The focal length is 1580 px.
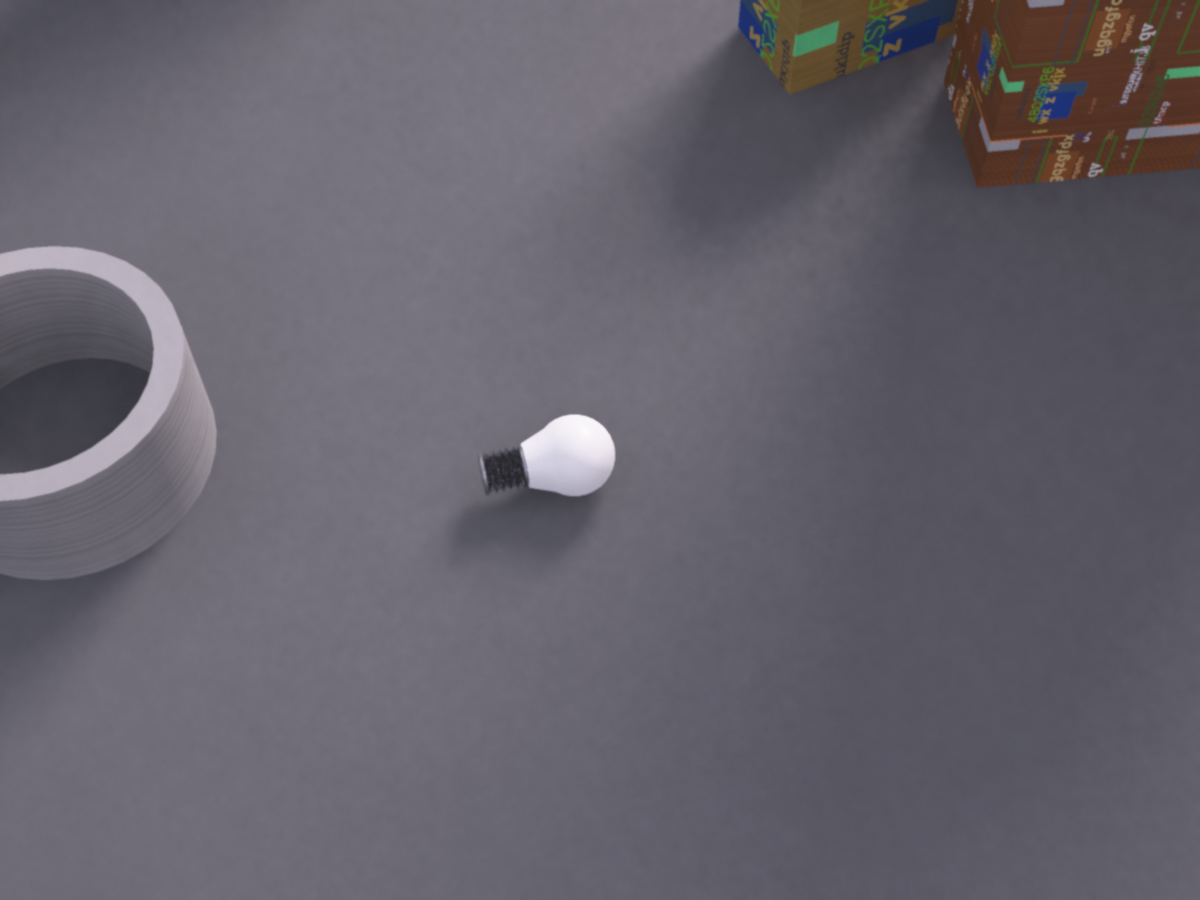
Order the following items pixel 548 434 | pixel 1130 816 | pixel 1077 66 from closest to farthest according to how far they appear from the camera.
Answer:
pixel 1130 816
pixel 548 434
pixel 1077 66

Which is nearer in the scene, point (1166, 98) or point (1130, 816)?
point (1130, 816)

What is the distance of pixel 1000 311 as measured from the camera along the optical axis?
546 mm

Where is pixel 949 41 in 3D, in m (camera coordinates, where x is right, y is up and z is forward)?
(0.136, 0.159, 0.617)

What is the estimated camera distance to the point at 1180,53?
0.529 metres

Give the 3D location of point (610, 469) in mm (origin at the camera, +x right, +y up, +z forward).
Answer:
(3, -6, 496)

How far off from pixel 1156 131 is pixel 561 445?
24.7cm

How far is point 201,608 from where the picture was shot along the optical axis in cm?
48.6

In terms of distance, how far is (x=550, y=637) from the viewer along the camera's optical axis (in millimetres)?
480

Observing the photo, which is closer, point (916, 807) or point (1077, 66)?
point (916, 807)

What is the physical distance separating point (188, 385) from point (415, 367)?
0.268 ft

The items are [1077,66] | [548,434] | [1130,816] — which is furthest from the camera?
[1077,66]

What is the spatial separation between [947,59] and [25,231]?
35.1cm

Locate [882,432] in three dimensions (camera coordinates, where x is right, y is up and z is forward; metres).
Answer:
(0.093, 0.006, 0.519)

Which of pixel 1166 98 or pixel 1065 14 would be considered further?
pixel 1166 98

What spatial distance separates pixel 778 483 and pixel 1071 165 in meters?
0.171

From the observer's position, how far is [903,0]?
0.587 meters

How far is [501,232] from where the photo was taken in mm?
566

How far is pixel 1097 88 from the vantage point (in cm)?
53.9

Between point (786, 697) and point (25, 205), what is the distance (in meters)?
0.326

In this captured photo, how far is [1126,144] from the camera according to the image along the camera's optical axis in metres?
0.564

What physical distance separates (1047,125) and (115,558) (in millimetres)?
345

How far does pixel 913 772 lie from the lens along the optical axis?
0.456m
